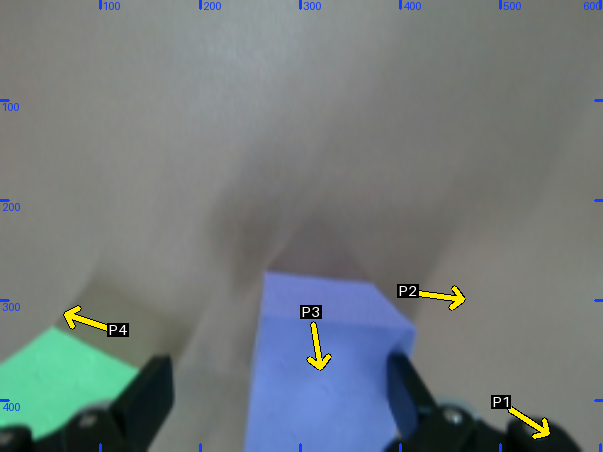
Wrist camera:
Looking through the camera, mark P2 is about 20.2 centimeters away.
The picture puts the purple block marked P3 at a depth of 13.8 centimeters.
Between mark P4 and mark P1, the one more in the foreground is mark P1.
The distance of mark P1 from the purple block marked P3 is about 7.2 centimeters.
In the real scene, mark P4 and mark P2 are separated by 21.4 centimeters, point to point.
